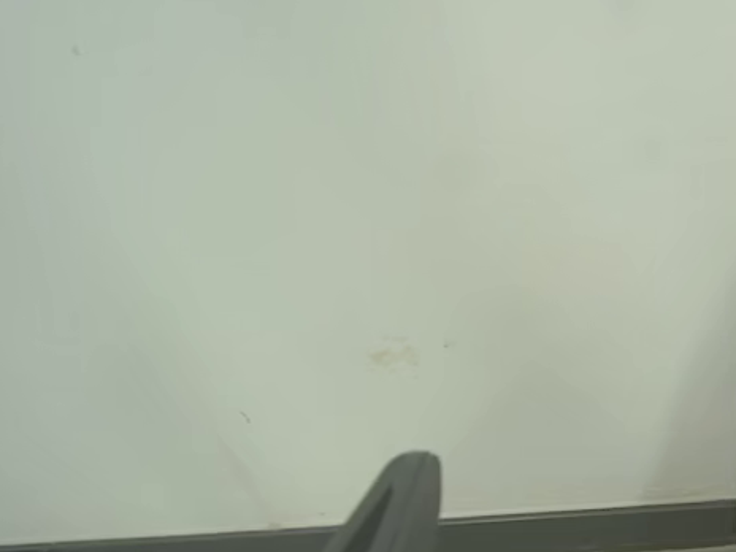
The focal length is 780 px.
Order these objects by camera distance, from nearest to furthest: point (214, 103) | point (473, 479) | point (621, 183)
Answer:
point (621, 183) → point (214, 103) → point (473, 479)

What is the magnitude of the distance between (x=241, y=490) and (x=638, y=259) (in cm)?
38.4

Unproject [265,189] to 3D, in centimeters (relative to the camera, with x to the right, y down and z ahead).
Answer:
(-5.6, -4.8, 51.8)

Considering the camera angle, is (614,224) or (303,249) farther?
(303,249)

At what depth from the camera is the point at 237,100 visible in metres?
0.497

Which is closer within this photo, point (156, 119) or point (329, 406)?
point (156, 119)

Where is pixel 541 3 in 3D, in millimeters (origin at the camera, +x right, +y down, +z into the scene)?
(86, -134, 413)

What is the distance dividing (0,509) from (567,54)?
0.626m

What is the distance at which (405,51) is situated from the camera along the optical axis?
449mm

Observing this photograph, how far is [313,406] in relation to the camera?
1.956 ft

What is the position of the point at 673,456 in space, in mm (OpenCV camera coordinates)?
(210, 122, 518)

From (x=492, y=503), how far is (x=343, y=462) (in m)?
0.118

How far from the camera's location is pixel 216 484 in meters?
0.672

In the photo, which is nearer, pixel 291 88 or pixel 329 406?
pixel 291 88

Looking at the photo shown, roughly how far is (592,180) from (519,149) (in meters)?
0.043

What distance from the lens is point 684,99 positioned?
0.405m

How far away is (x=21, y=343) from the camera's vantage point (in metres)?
0.648

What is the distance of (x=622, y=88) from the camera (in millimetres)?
416

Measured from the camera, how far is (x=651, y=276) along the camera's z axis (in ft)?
1.505

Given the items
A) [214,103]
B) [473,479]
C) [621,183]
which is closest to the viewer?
[621,183]

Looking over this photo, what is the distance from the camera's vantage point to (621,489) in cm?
54.8

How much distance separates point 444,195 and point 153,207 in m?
0.182

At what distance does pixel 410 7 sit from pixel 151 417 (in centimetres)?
37.2
